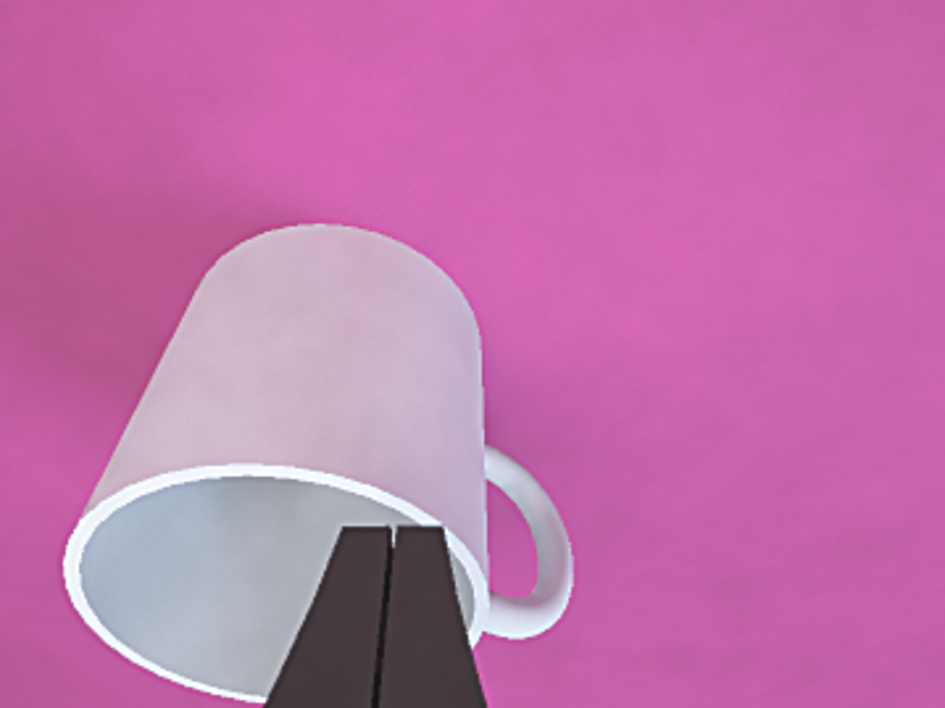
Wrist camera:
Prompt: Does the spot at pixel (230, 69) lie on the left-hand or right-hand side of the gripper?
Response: left

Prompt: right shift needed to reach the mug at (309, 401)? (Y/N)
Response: N

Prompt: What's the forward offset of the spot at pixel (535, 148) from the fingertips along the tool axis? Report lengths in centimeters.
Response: approximately 11.3 cm

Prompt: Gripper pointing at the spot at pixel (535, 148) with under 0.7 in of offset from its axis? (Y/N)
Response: N

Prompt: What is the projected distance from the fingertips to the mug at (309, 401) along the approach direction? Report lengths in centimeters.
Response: approximately 4.2 cm

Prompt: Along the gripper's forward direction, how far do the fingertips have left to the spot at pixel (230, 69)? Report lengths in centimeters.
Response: approximately 11.3 cm

